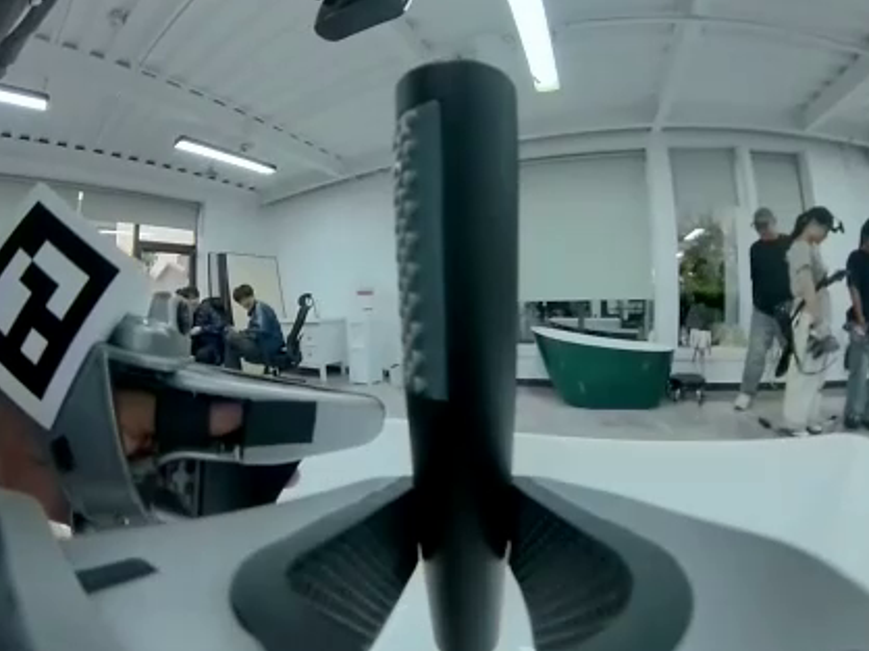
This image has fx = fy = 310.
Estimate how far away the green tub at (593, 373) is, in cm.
264.4
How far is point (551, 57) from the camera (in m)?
1.60
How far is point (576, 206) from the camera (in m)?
3.11
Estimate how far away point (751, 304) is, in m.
2.59
